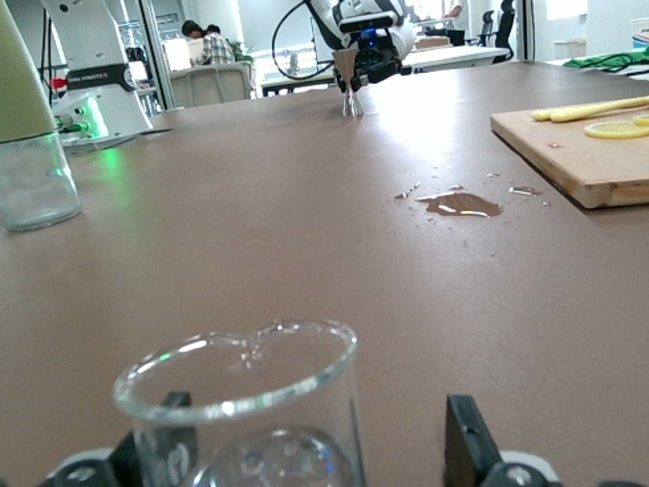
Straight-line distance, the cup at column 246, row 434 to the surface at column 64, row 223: forty-four centimetres.
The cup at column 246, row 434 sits thirteen centimetres from the camera.
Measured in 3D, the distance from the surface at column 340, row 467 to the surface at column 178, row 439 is five centimetres.
